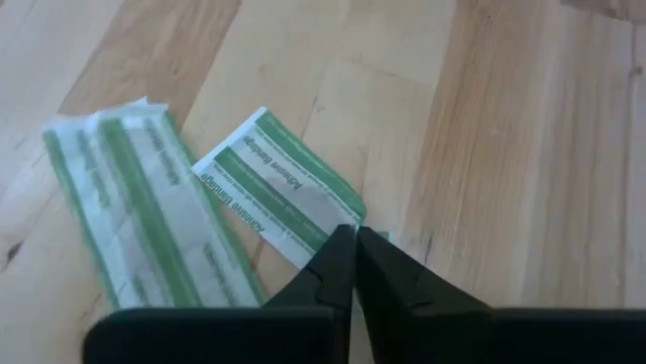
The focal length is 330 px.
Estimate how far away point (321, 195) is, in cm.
11.5
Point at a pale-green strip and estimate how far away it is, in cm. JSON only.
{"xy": [267, 196], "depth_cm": 11.4}
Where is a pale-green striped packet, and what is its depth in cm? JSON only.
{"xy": [159, 238], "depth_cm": 10.6}
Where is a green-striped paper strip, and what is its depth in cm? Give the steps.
Pixel: (260, 171)
Edge pixels: (249, 224), (313, 154)
Apparent size = √((313 - 249)² + (224 - 154)²) = 95 px
Actual size ≈ 3.3 cm
Distance from the camera = focal length × actual size / apparent size = 330 × 3.3 / 95 = 11.5 cm
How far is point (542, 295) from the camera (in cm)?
10.5
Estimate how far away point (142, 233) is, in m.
0.11
